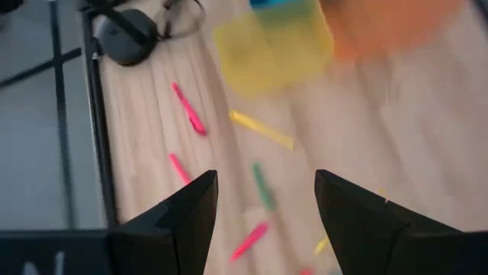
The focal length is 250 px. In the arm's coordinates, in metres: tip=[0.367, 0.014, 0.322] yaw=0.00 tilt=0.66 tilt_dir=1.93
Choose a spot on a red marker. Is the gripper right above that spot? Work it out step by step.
Red marker: at (260, 230)
Where the gripper would land: (305, 200)
Offset right in the picture ≈ -0.078 m
Offset up in the picture ≈ -0.049 m
Picture right, in the arm's axes = (cos(yaw), sin(yaw)) = (cos(0.00), sin(0.00)) = (1.000, 0.000)
Picture up, in the arm's axes = (-sin(yaw), cos(yaw)) = (0.000, 1.000)
Move = offset right × picture right + offset up × picture up = -0.078 × (1.000, 0.000) + (-0.049) × (0.000, 1.000) = (-0.078, -0.049) m
Target = tip + move = (0.367, 0.014) + (-0.078, -0.049) = (0.289, -0.035) m
Length of the move = √((-0.078)² + (-0.049)²) = 0.092 m
Lined up (within 0.02 m)? 0.092 ≥ 0.02, so no
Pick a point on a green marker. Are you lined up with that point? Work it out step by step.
Green marker: at (264, 193)
Where the gripper would land: (305, 200)
Offset right in the picture ≈ -0.068 m
Offset up in the picture ≈ 0.012 m
Picture right, in the arm's axes = (cos(yaw), sin(yaw)) = (cos(0.00), sin(0.00)) = (1.000, 0.000)
Picture up, in the arm's axes = (-sin(yaw), cos(yaw)) = (0.000, 1.000)
Move = offset right × picture right + offset up × picture up = -0.068 × (1.000, 0.000) + 0.012 × (0.000, 1.000) = (-0.068, 0.012) m
Target = tip + move = (0.367, 0.014) + (-0.068, 0.012) = (0.299, 0.026) m
Length of the move = √((-0.068)² + 0.012²) = 0.069 m
Lined up (within 0.02 m)? 0.069 ≥ 0.02, so no
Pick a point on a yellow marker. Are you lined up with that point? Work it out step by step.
Yellow marker: at (249, 122)
Where the gripper would land: (305, 200)
Offset right in the picture ≈ -0.090 m
Offset up in the picture ≈ 0.139 m
Picture right, in the arm's axes = (cos(yaw), sin(yaw)) = (cos(0.00), sin(0.00)) = (1.000, 0.000)
Picture up, in the arm's axes = (-sin(yaw), cos(yaw)) = (0.000, 1.000)
Move = offset right × picture right + offset up × picture up = -0.090 × (1.000, 0.000) + 0.139 × (0.000, 1.000) = (-0.090, 0.139) m
Target = tip + move = (0.367, 0.014) + (-0.090, 0.139) = (0.277, 0.153) m
Length of the move = √((-0.090)² + 0.139²) = 0.166 m
Lined up (within 0.02 m)? 0.166 ≥ 0.02, so no
